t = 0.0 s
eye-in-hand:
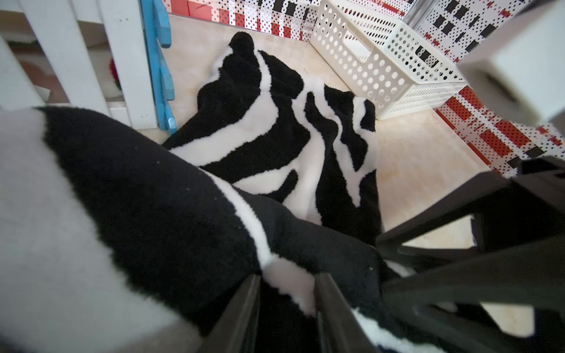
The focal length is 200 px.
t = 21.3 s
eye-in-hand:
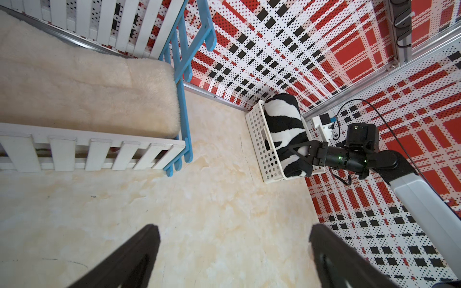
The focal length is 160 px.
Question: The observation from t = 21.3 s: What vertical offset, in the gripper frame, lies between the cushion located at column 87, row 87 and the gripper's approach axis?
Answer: up by 5 centimeters

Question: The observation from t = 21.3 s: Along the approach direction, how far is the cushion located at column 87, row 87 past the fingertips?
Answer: 17 centimeters

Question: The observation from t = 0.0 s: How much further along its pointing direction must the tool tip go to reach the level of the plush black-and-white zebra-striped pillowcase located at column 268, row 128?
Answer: 16 centimeters

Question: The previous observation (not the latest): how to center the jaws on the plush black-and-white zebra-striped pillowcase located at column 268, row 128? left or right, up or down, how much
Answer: left by 2 centimeters / up by 3 centimeters

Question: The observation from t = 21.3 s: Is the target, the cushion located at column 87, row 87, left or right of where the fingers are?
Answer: left

